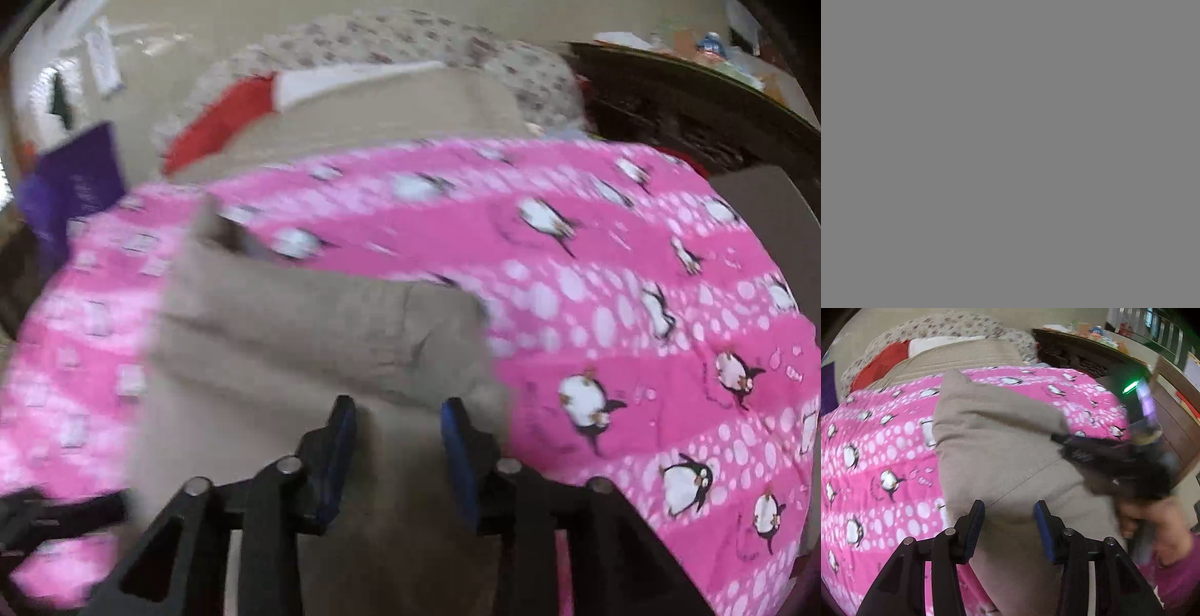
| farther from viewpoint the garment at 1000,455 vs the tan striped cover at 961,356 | tan striped cover |
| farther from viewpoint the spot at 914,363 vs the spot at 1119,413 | spot at 914,363 |
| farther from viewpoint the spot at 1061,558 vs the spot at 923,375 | spot at 923,375 |
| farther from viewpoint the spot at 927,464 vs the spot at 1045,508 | spot at 927,464 |
